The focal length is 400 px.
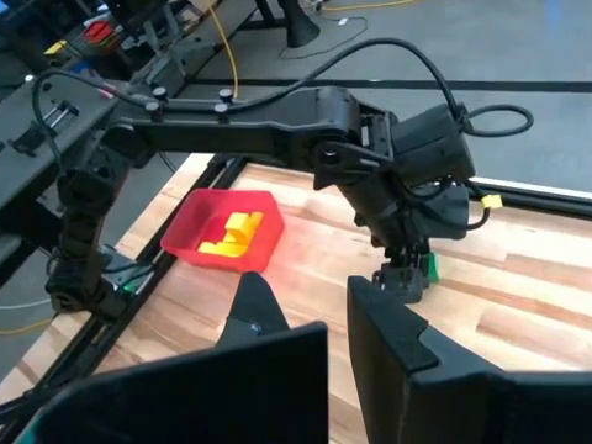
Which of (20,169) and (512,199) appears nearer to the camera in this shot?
(512,199)

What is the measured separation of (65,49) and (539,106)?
8.050 ft

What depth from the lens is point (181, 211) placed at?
712 mm

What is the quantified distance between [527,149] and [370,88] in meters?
0.96

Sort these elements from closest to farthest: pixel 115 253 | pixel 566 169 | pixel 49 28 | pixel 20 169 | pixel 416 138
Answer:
pixel 416 138, pixel 115 253, pixel 20 169, pixel 566 169, pixel 49 28

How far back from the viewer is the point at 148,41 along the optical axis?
10.173ft

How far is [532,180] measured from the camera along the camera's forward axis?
1.49m

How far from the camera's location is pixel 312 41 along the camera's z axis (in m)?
2.85

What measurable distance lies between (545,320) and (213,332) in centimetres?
44.2

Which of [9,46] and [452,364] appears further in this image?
[9,46]

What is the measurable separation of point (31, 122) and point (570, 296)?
1116 mm

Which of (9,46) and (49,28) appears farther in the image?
(49,28)

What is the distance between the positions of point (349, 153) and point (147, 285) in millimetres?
505

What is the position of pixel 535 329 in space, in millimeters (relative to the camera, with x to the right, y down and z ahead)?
(266, 120, 430)

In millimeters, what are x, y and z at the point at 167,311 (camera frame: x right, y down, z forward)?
(-213, 149, 676)

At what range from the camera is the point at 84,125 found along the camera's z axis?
937 millimetres

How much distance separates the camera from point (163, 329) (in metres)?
0.66

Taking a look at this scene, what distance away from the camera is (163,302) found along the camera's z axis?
0.69 meters

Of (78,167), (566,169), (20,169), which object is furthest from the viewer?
(566,169)

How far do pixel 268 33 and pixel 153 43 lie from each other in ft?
2.92

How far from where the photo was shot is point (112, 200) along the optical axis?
414 millimetres

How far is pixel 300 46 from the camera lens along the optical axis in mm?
2875

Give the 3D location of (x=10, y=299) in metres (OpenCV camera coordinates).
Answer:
(-1.670, 0.451, 2.407)
